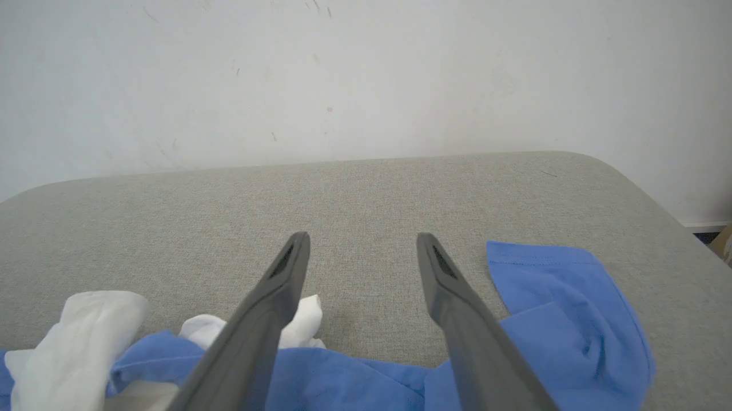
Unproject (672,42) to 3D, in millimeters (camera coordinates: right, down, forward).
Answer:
(504, -266, 428)

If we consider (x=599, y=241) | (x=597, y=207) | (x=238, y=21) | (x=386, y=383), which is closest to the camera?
(x=386, y=383)

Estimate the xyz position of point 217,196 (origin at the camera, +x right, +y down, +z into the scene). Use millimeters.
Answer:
(-202, -11, 385)

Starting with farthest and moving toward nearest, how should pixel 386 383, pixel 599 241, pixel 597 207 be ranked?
pixel 597 207, pixel 599 241, pixel 386 383

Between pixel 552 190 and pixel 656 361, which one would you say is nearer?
pixel 656 361

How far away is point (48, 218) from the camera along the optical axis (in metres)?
0.389

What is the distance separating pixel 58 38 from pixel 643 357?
0.885 metres

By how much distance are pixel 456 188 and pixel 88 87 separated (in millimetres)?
711

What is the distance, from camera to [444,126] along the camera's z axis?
54.5 cm

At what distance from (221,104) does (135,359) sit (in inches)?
19.54

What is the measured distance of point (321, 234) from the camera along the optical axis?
11.86 inches

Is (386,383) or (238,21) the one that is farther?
(238,21)

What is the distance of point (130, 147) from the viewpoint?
2.020 ft

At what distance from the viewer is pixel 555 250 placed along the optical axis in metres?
0.256

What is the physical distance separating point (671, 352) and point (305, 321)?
259 mm

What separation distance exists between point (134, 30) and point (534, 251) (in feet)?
2.203

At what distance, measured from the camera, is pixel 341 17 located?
43.6cm

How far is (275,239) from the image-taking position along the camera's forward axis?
30.0 cm

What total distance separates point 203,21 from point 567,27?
58.0 cm

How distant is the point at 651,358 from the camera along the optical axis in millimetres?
175

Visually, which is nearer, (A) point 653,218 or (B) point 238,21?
(A) point 653,218

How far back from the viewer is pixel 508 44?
0.449 meters

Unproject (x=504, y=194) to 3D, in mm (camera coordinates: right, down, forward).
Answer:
(170, -12, 344)
